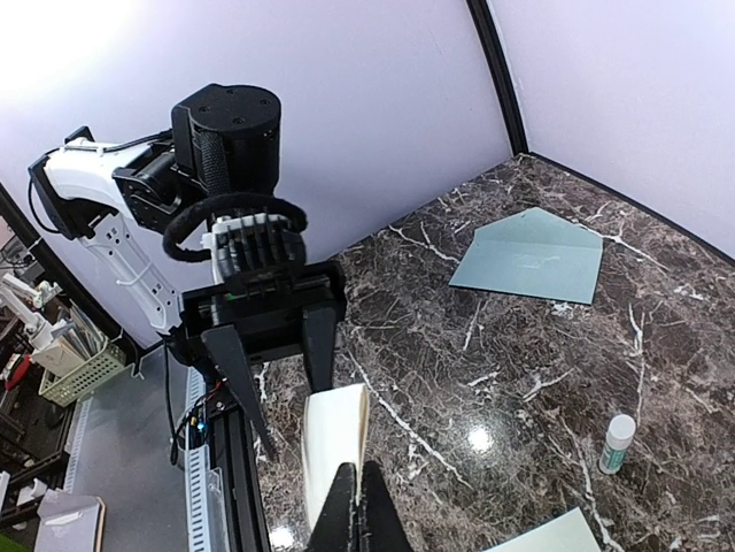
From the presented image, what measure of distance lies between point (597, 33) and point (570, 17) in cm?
5.8

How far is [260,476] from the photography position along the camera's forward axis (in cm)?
46.6

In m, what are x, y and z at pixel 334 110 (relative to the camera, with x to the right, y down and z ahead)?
(-0.041, -0.308, 0.689)

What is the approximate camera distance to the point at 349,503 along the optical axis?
2.84 inches

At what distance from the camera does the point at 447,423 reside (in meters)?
0.42

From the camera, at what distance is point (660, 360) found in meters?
0.35

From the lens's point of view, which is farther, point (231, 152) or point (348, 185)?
point (348, 185)

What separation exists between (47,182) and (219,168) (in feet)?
1.02

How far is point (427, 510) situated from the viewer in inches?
14.00

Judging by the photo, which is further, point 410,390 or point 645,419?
point 410,390

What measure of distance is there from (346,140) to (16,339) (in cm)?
326.1

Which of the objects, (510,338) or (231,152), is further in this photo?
(510,338)

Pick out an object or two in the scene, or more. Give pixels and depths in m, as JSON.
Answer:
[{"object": "envelope", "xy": [531, 255], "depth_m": 0.558}, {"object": "small glue stick", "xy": [617, 443], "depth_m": 0.253}]

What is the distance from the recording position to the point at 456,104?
75.2cm

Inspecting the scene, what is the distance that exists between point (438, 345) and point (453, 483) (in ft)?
0.64

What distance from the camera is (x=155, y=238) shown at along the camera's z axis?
71.4 centimetres

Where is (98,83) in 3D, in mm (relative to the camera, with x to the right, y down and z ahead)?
(-450, -337, 527)

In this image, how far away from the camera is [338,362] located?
1.872 ft
